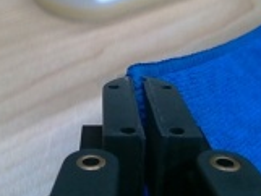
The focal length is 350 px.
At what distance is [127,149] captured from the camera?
0.266ft

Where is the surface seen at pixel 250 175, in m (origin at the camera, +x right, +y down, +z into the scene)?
(0.023, 0.015, 0.071)

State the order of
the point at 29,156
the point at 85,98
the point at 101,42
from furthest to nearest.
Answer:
the point at 101,42
the point at 85,98
the point at 29,156

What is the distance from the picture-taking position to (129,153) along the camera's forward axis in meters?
0.08

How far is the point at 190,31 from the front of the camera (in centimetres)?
22.5

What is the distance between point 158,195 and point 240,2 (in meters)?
0.21

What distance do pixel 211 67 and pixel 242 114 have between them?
31mm

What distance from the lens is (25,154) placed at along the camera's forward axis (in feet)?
0.49

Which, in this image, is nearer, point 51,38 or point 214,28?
point 51,38

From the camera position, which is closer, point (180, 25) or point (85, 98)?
point (85, 98)

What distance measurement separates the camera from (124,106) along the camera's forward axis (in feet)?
0.31

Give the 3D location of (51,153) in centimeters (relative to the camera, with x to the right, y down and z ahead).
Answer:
(-3.5, 2.4, 15.2)

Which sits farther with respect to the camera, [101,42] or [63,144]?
[101,42]

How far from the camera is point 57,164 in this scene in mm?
149

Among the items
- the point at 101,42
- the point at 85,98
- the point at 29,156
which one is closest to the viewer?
the point at 29,156

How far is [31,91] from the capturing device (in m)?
0.17

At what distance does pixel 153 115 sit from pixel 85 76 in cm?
9.9

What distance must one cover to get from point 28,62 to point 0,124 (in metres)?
0.04

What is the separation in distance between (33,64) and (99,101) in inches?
1.63

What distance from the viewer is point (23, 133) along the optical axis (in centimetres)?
15.5

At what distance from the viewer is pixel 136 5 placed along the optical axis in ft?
0.74

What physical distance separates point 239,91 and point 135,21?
7.6 cm

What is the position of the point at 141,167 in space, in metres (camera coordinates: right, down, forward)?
(0.002, 0.016, 0.082)
